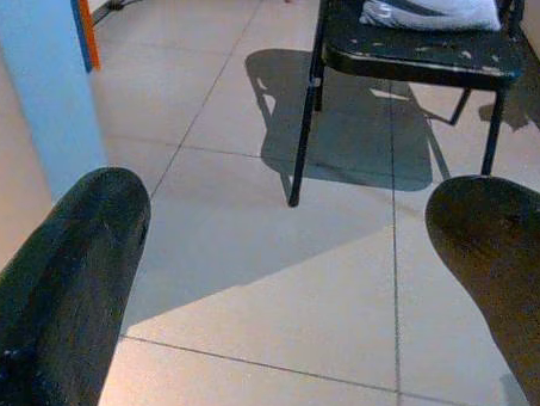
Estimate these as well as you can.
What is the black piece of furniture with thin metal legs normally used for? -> It is normally used for sitting on.
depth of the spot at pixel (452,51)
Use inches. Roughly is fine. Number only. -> 33
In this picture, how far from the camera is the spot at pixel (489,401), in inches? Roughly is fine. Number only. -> 30
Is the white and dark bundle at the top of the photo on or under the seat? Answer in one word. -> On
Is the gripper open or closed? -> It is open
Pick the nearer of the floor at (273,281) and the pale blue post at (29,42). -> pale blue post
